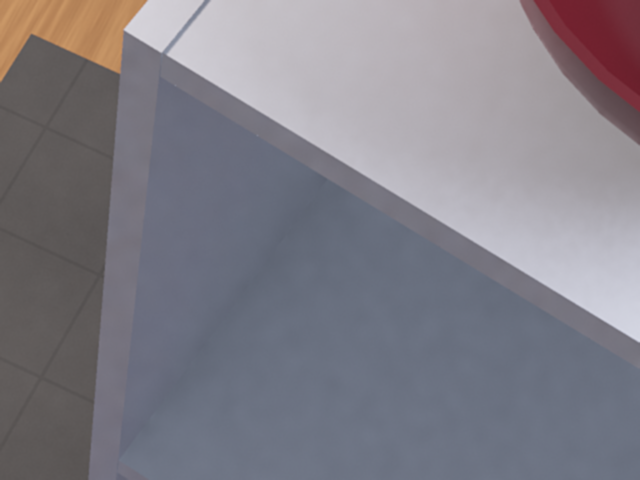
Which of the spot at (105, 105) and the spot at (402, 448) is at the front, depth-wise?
spot at (402, 448)

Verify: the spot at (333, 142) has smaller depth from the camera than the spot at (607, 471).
yes

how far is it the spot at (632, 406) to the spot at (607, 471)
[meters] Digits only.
0.026

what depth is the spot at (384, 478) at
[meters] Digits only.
0.748

